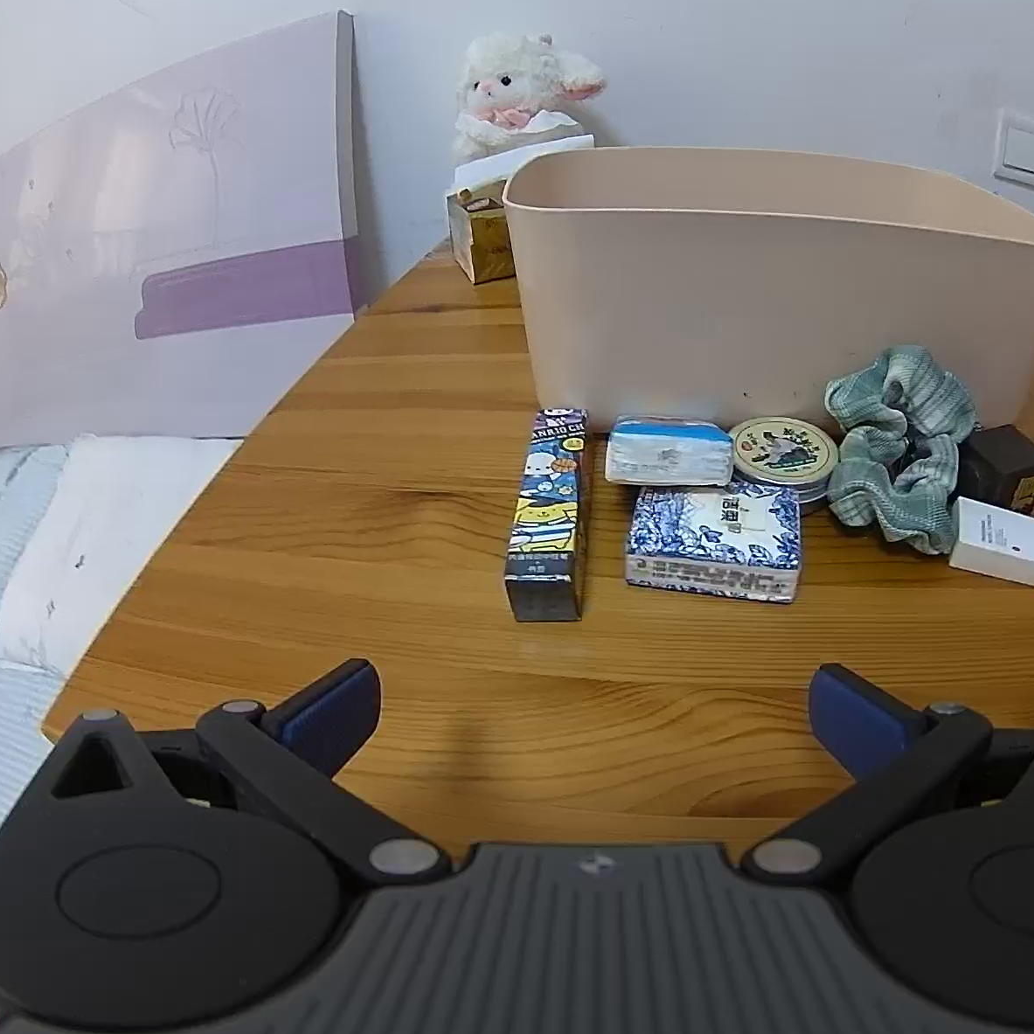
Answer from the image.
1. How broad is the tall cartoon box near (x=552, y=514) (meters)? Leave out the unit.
0.026
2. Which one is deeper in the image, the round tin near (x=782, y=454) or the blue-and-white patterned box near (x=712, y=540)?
round tin
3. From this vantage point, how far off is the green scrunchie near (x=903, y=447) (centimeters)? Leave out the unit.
26.5
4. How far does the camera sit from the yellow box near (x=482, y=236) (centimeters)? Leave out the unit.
50.2
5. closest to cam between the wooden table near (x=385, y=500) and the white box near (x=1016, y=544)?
white box
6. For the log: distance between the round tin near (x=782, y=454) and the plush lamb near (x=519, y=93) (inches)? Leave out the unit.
20.3
